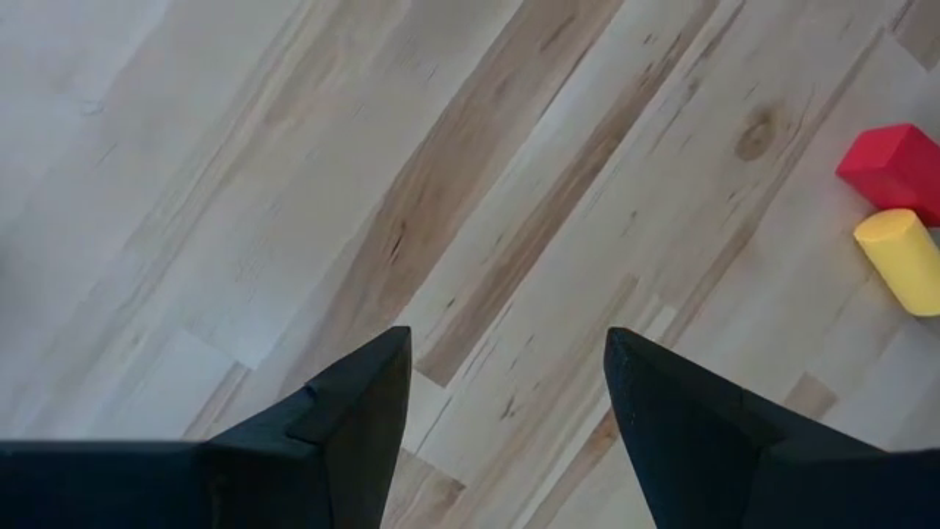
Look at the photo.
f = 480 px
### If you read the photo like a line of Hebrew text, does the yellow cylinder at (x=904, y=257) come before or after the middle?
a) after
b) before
b)

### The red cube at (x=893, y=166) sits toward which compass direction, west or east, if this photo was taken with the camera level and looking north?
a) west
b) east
b)

